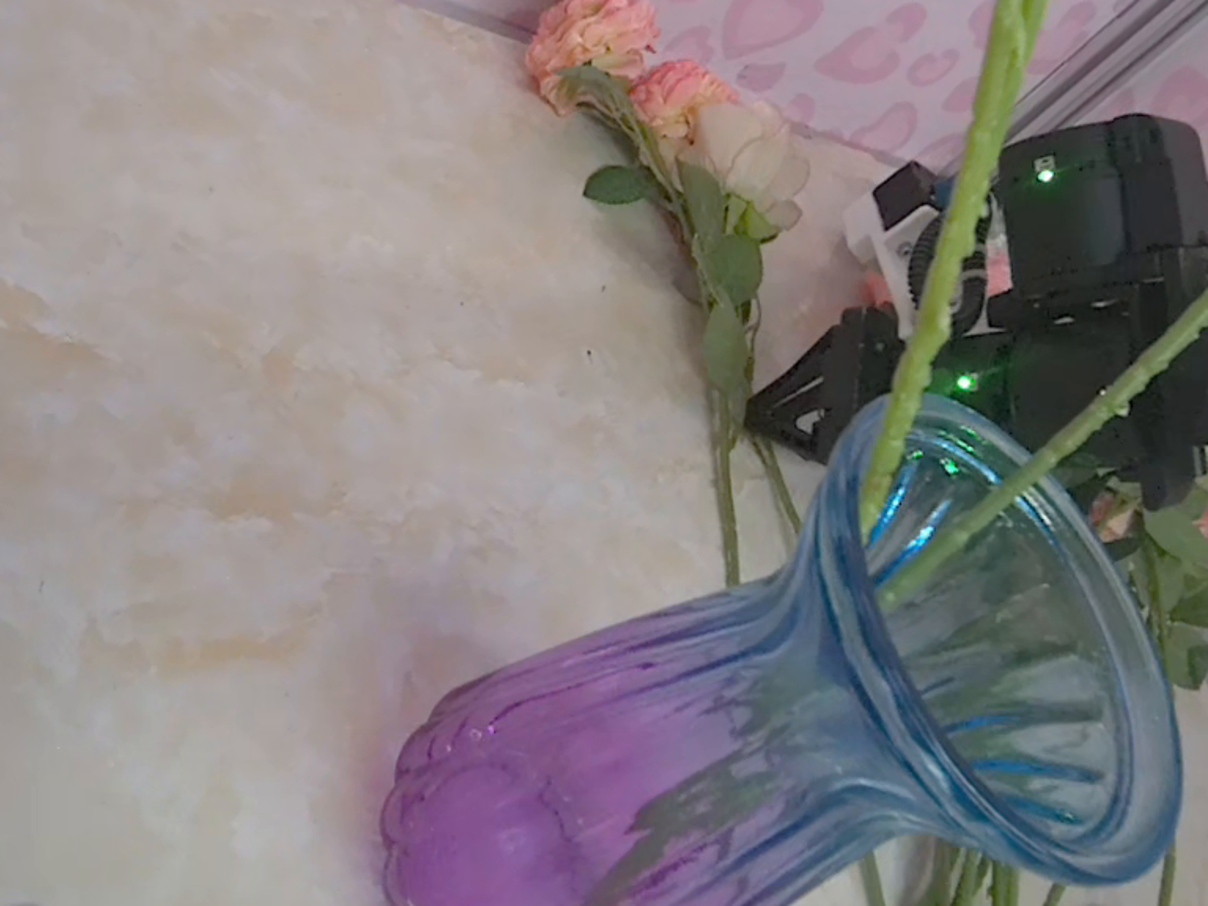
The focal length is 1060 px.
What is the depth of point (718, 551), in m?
0.51
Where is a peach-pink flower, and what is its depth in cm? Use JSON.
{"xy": [601, 32], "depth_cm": 57.6}
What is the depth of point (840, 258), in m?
0.72
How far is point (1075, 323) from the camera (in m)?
0.42
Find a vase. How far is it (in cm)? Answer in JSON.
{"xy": [662, 773], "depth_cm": 26.3}
